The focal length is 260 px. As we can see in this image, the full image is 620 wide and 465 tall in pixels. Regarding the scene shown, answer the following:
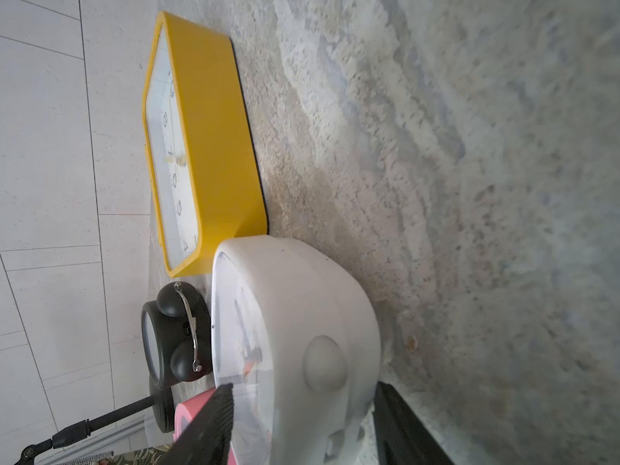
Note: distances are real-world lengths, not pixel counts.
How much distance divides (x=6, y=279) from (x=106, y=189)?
0.679 feet

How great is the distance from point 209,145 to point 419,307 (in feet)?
0.443

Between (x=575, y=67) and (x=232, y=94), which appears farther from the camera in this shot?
(x=232, y=94)

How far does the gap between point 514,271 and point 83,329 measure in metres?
0.722

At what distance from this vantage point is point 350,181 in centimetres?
11.5

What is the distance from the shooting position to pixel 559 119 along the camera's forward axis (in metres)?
0.066

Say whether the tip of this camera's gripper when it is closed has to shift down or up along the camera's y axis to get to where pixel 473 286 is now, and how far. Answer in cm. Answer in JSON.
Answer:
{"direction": "up", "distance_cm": 3.8}

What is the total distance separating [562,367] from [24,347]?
2.480 feet

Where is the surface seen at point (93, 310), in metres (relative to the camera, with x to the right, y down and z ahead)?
(-0.444, 0.150, 0.521)

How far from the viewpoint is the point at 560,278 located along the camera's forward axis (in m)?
0.066

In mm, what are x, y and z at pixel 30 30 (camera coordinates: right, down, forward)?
(-313, -210, 295)

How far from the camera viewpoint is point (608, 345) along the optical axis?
6.0 centimetres

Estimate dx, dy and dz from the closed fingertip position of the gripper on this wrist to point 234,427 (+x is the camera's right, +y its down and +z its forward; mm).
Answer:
(-33, 26, 19)

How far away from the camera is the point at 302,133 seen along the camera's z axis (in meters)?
0.138

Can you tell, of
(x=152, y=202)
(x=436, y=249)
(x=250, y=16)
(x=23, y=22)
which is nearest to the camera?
(x=436, y=249)

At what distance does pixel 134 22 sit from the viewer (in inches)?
13.27

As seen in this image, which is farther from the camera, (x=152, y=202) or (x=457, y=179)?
(x=152, y=202)

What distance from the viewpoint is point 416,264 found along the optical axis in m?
0.094

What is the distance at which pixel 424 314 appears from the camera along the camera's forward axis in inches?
3.64

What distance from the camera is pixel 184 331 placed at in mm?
241

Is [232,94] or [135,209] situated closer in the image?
[232,94]

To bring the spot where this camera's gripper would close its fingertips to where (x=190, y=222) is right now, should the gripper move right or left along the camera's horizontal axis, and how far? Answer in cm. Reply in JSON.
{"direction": "left", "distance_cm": 8.9}

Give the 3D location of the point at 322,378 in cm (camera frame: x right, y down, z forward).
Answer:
(0.4, 4.1, 7.8)

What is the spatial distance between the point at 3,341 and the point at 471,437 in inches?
28.16

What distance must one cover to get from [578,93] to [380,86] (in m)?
0.058

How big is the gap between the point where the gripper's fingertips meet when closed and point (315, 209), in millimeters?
76

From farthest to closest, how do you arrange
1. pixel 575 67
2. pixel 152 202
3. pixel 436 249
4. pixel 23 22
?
1. pixel 152 202
2. pixel 23 22
3. pixel 436 249
4. pixel 575 67
